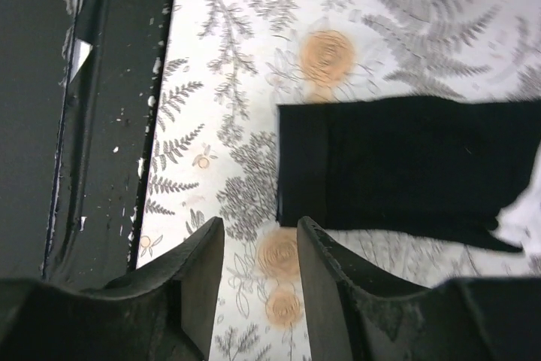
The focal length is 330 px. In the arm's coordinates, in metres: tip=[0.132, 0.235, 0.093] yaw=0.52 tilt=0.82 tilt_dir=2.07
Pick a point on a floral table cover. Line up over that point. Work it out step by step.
Floral table cover: pixel (264, 53)
Spot straight below the gripper: (258, 202)
Offset right in the picture ≈ 0.005 m
Offset up in the picture ≈ 0.108 m
Picture right, in the arm's axes = (cos(yaw), sin(yaw)) = (cos(0.52), sin(0.52)) = (0.868, 0.497)
Picture up, in the arm's axes = (-sin(yaw), cos(yaw)) = (-0.497, 0.868)
Move = offset right × picture right + offset up × picture up = 0.005 × (0.868, 0.497) + 0.108 × (-0.497, 0.868) = (-0.049, 0.096) m
Goal = tip + move = (0.132, 0.235) + (-0.049, 0.096) = (0.083, 0.331) m
Distance to move = √((-0.049)² + 0.096²) = 0.108 m
Already lined up (within 0.02 m)? 0.108 ≥ 0.02, so no
